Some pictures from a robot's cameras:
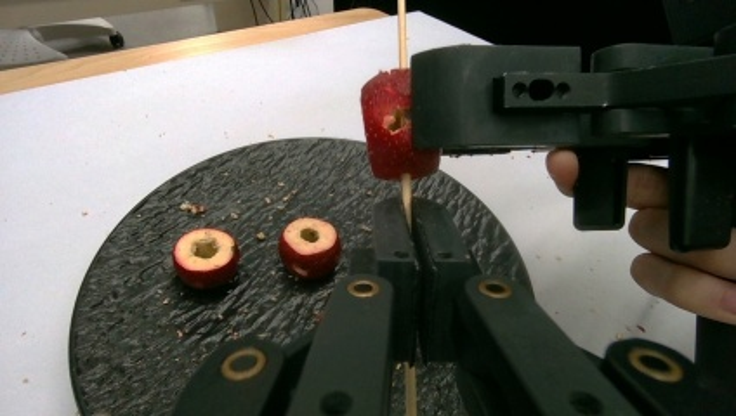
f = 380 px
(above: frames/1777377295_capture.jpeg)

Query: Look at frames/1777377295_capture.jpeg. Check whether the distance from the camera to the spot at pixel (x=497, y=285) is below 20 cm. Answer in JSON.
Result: {"result": true}
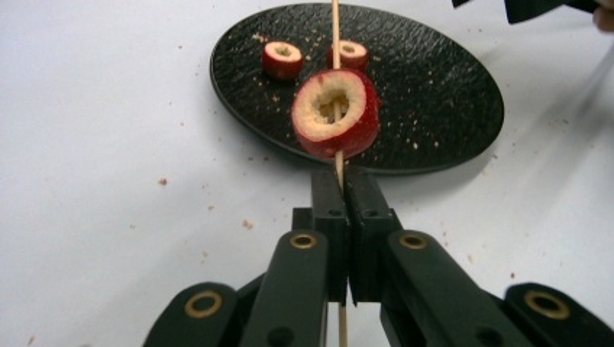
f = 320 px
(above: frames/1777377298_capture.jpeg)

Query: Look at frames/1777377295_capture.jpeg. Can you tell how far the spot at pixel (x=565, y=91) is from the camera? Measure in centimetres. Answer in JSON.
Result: {"result_cm": 9.4}
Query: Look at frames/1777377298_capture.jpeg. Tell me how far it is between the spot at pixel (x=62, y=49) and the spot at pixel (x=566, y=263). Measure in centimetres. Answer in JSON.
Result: {"result_cm": 36.7}
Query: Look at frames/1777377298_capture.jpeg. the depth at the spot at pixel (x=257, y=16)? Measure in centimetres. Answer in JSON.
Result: {"result_cm": 26.5}
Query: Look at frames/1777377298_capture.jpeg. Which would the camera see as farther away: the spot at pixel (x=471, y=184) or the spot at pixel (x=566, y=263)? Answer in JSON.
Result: {"result": "spot at pixel (x=471, y=184)"}
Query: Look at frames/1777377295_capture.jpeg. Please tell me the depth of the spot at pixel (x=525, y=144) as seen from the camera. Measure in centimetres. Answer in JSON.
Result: {"result_cm": 9.8}
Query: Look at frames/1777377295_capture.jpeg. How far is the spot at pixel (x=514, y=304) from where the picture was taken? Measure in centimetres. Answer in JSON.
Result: {"result_cm": 6.6}
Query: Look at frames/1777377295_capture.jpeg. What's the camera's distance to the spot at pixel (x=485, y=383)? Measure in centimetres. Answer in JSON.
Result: {"result_cm": 6.7}
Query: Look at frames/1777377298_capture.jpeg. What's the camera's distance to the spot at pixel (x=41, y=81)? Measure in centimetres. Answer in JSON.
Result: {"result_cm": 21.6}
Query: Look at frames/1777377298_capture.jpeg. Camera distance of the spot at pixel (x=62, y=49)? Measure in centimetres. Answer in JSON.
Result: {"result_cm": 24.3}
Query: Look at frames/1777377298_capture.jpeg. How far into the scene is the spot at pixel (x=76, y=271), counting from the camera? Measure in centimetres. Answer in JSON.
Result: {"result_cm": 13.8}
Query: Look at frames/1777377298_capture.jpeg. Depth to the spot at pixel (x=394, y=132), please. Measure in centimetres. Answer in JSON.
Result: {"result_cm": 20.3}
